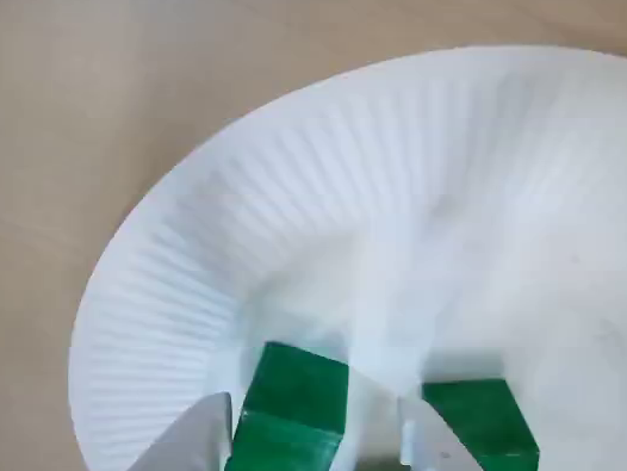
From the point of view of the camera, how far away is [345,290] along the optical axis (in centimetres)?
9.5

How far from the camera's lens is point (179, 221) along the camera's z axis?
8.3cm

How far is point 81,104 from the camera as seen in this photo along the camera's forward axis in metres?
0.077

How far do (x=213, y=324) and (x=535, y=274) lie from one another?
0.245 ft

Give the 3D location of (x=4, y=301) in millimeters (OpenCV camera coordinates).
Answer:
(-72, 15, 93)

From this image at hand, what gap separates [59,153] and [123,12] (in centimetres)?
3.0

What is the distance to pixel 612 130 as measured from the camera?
80 mm

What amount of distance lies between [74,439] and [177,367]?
1.69 inches

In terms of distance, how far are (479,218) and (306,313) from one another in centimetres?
4.3

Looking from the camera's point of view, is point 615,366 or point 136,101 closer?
point 136,101

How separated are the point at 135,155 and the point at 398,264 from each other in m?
0.060

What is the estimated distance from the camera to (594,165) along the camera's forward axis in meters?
0.083

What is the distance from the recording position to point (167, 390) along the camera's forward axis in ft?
0.330

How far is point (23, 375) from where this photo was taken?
0.101 meters

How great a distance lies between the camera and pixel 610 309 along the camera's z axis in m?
0.099

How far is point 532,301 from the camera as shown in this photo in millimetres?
98

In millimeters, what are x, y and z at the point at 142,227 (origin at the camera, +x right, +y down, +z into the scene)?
(-35, -2, 83)

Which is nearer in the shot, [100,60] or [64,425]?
[100,60]

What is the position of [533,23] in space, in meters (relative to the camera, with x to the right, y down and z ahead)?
(0.038, -0.037, 0.076)

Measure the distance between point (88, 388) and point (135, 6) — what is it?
8.3 centimetres

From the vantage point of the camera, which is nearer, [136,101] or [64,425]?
[136,101]
